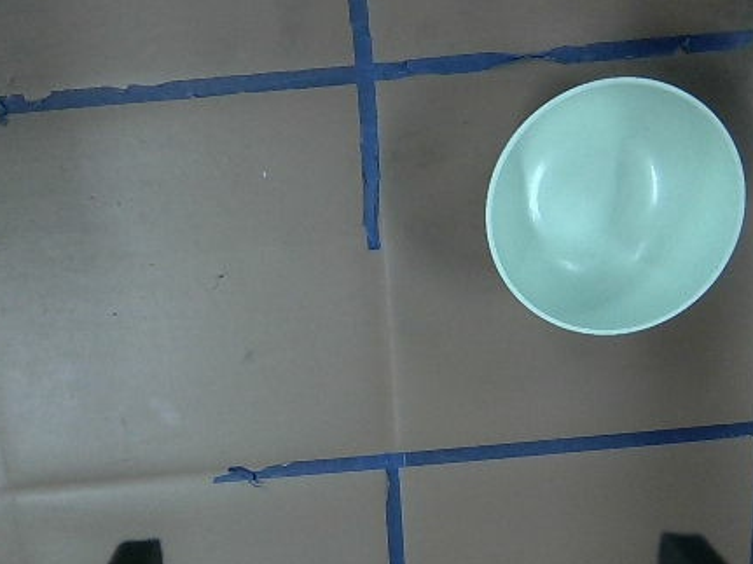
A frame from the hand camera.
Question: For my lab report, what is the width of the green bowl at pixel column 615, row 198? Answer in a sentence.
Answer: The width across the green bowl at pixel column 615, row 198 works out to 13.5 cm.

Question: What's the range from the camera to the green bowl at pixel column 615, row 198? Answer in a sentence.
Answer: The camera is separated from the green bowl at pixel column 615, row 198 by 46.7 cm.

